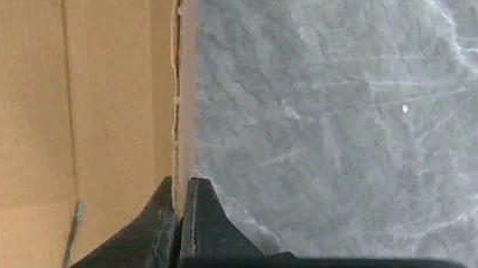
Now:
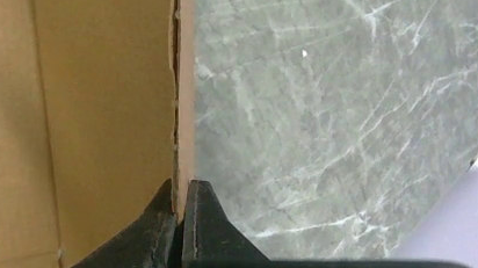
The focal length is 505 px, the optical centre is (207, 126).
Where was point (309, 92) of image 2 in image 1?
[409, 148]
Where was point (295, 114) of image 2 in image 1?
[391, 168]
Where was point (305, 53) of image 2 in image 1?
[406, 109]
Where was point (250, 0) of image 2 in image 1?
[343, 51]
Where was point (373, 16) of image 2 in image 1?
out of view
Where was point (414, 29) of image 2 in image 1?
out of view
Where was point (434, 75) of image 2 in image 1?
out of view
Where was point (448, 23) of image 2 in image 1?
out of view
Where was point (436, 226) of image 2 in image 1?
out of view
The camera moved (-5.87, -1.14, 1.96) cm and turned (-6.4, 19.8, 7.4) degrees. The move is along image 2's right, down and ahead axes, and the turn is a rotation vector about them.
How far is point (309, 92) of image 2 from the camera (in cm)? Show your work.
In image 1: (409, 148)
Lens distortion: small
Without the rotation = (409, 148) rotated by (6.4, -19.8, -7.4) degrees = (223, 78)
Disparity in x = 223 - 309 = -86 px
Pixels from centre = 223 - 207 = 16 px
Depth = (focal length · move right - pixels from centre · move ahead) / disparity = (505 · (-5.87) - 16 · 1.96) / (-86) = (-2964.35 - 31.36) / (-86) = -2995.71 / (-86) = 34.8 cm
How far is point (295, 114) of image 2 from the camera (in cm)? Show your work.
In image 1: (391, 168)
Lens distortion: small
Without the rotation = (391, 168) rotated by (6.4, -19.8, -7.4) degrees = (209, 99)
Disparity in x = 209 - 295 = -86 px
Pixels from centre = 209 - 207 = 2 px
Depth = (focal length · move right - pixels from centre · move ahead) / disparity = (505 · (-5.87) - 2 · 1.96) / (-86) = (-2964.35 - 3.92) / (-86) = -2968.27 / (-86) = 34.5 cm
